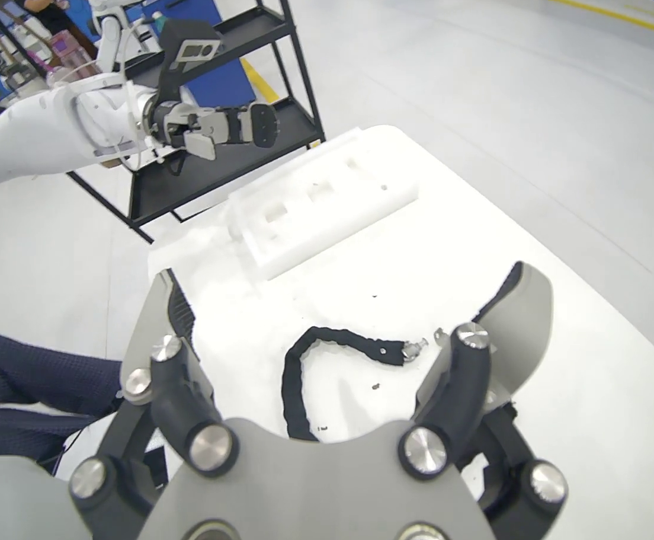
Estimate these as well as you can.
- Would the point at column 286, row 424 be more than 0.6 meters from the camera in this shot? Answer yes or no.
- no
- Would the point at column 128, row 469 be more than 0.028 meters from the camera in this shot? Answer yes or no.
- yes
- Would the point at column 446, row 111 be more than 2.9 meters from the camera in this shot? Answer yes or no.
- no
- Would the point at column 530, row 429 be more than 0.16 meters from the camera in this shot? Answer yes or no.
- yes
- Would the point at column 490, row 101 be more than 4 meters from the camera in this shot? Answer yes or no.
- no
